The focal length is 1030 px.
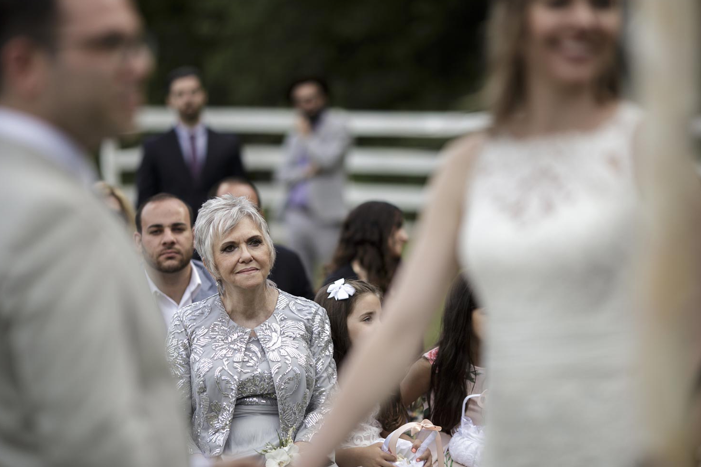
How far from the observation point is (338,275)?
5.61m

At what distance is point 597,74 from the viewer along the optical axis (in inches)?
80.8

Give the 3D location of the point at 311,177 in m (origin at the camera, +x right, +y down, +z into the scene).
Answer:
(-0.36, -0.52, 9.55)

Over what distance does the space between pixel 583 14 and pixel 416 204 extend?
41.9 feet

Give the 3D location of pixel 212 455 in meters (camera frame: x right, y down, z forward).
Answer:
(-0.54, 0.87, 4.04)

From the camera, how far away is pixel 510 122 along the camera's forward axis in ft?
7.18

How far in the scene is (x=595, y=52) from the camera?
6.67ft

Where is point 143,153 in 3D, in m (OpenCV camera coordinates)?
(-1.64, -0.63, 8.14)

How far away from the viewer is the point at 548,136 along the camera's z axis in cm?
212

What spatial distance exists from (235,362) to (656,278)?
290cm

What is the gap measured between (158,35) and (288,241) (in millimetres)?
14096

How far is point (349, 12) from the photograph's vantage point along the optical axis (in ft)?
64.3

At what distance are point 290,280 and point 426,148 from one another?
38.5ft

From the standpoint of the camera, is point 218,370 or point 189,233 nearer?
point 218,370

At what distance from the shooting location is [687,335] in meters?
1.40

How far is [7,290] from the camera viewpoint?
1.59 metres

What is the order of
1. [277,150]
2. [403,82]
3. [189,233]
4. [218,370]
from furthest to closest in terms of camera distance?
1. [403,82]
2. [277,150]
3. [189,233]
4. [218,370]

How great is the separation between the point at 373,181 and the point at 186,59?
7213 millimetres

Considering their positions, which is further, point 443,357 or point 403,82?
point 403,82

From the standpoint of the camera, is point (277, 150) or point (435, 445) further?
point (277, 150)

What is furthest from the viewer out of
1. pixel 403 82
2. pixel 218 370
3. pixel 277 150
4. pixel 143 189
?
pixel 403 82

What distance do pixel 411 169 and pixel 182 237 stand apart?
1003 cm

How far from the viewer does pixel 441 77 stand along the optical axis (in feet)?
63.4
